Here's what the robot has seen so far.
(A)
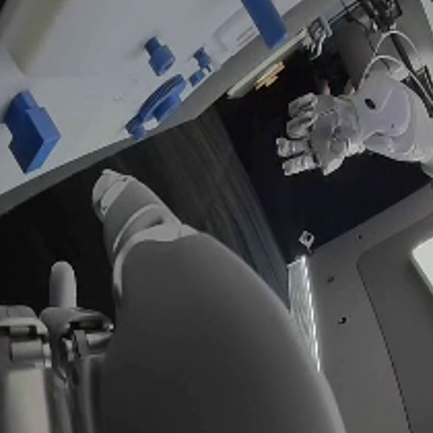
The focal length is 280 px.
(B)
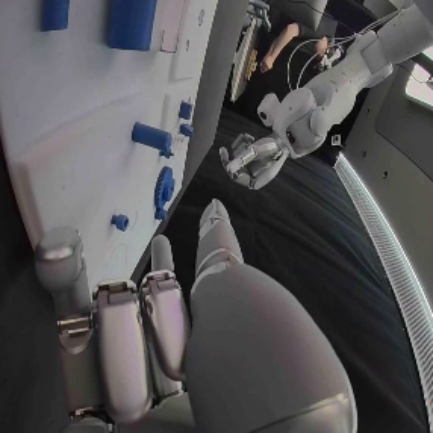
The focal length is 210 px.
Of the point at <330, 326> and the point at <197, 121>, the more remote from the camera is the point at <330, 326>.
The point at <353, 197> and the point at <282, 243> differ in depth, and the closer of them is the point at <282, 243>.
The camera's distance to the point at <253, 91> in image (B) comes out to 2.80 meters.
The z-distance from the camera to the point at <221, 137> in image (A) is 2.65 meters.
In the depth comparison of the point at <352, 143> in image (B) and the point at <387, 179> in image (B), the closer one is the point at <387, 179> in image (B).
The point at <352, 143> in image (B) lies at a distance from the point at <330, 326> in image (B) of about 2.70 meters.
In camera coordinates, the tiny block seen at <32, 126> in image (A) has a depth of 0.10 meters.
